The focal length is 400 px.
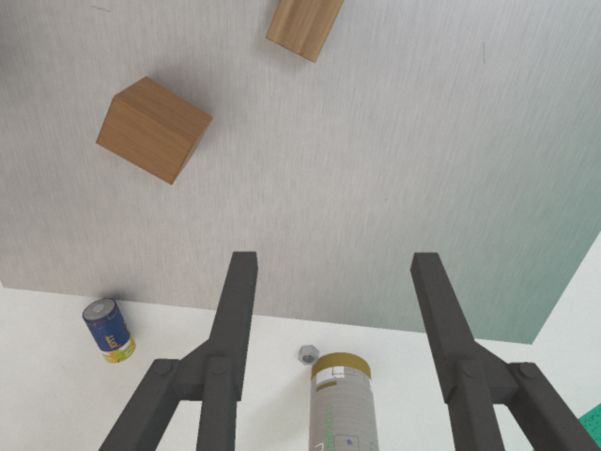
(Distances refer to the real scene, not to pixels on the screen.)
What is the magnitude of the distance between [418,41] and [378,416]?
13.60 inches

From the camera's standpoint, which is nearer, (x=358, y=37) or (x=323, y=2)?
(x=323, y=2)

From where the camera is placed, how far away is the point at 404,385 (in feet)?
1.231

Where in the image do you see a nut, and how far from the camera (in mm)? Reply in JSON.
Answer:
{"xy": [308, 354], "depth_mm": 346}

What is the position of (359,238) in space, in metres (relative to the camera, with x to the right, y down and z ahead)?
(0.042, 0.009, 0.287)

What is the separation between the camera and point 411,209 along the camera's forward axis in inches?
10.72

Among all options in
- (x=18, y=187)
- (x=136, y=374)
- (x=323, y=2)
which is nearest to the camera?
(x=323, y=2)

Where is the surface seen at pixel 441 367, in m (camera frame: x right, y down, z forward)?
(0.040, 0.040, 0.114)

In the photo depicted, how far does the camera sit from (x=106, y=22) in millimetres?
219

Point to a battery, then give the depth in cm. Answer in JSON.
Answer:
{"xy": [109, 330], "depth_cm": 32.0}

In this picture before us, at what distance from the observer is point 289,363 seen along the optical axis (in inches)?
14.42

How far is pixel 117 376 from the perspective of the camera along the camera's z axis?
390mm

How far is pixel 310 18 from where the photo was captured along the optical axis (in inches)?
7.62

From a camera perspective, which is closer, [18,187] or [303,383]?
[18,187]

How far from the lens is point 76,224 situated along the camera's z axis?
0.294 meters

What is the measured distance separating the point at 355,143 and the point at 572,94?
0.405ft

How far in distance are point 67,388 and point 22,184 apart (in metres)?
0.235

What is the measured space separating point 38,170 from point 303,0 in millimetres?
207

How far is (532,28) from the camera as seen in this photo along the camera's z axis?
21.0 cm

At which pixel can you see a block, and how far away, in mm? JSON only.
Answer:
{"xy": [153, 129], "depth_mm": 204}
